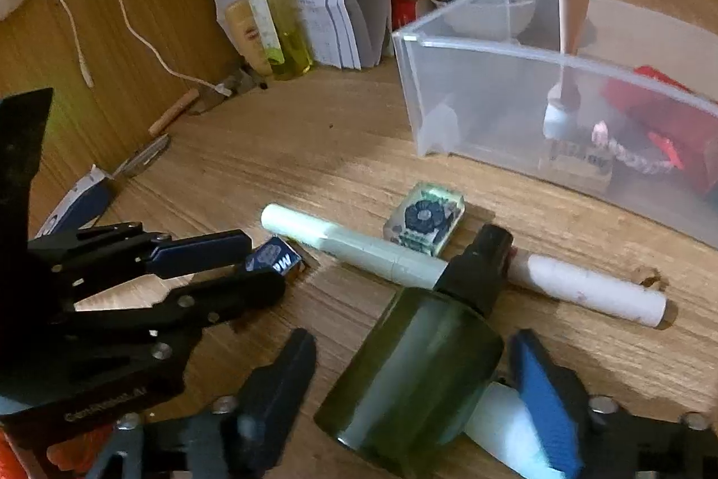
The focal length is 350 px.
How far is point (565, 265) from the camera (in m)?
0.13
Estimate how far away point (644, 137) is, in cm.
11.9
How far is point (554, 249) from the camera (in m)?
0.15
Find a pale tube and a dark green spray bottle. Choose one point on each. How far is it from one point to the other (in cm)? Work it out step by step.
Pale tube: at (568, 282), depth ≈ 12.7 cm
Dark green spray bottle: at (409, 391), depth ≈ 9.0 cm
Gap across the image ≈ 6.8 cm
Depth gap = 12.7 - 9.0 = 3.7 cm
Straight-line distance = √(gap across the image² + depth gap²) = √(6.8² + 3.7²) = 7.7 cm
